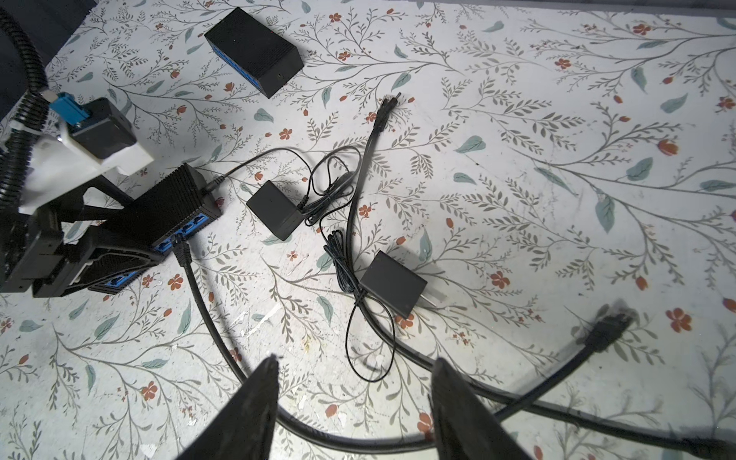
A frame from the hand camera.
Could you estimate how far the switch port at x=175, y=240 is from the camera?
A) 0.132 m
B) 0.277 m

B)

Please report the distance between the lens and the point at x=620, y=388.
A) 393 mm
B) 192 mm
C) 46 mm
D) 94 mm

B)

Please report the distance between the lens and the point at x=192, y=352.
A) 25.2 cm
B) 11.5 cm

A)

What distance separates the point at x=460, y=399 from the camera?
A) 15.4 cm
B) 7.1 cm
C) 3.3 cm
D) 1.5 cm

B)

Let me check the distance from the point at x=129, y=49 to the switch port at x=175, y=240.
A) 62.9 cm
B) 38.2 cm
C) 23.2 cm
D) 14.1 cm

B)

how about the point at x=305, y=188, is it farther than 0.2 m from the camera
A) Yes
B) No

A)

